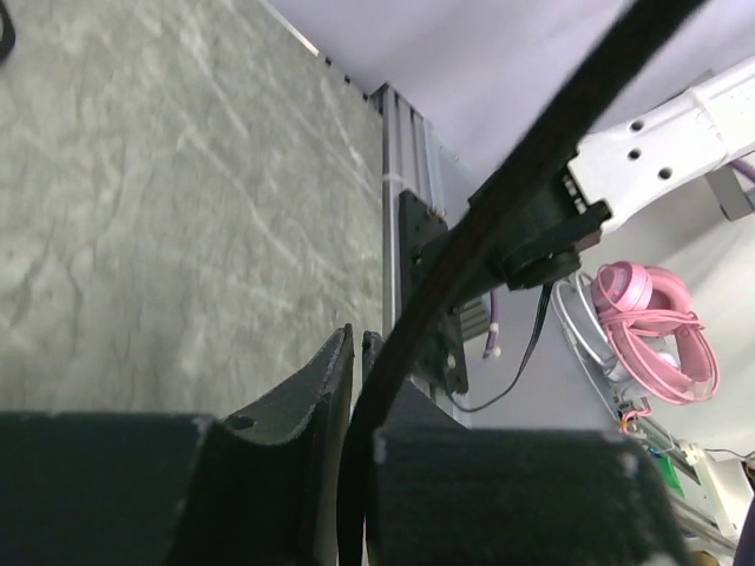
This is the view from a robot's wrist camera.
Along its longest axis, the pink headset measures 203 millimeters.
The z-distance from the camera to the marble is 270 millimeters.
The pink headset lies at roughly 630 millimeters from the camera.
